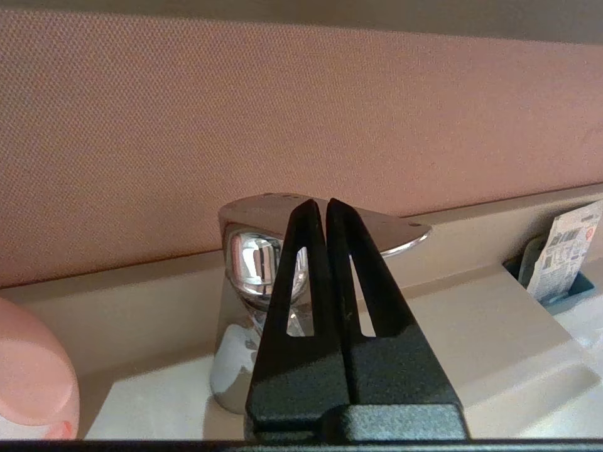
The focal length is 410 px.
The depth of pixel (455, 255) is 37 centimetres.
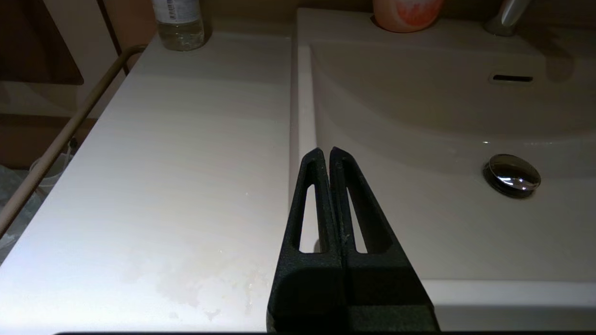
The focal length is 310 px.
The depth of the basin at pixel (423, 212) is 38 centimetres.
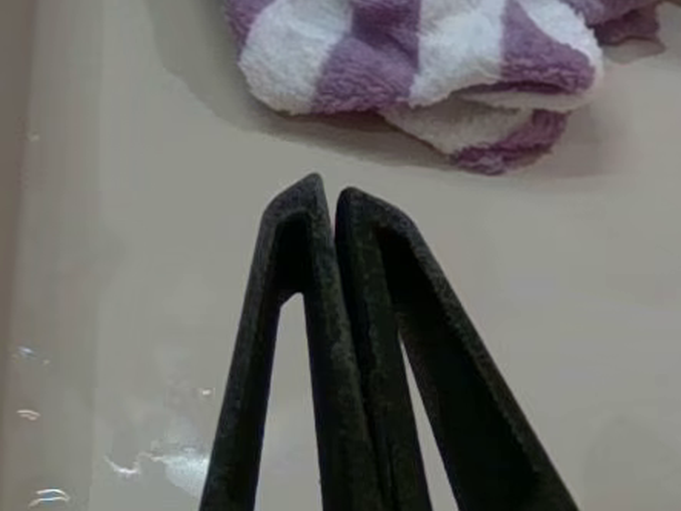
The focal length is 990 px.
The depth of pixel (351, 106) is 27 centimetres.
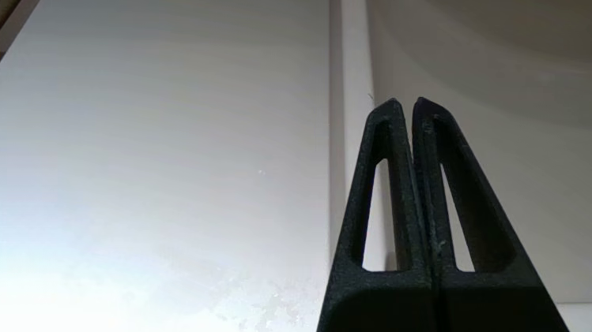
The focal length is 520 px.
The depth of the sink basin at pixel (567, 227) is 34 centimetres.
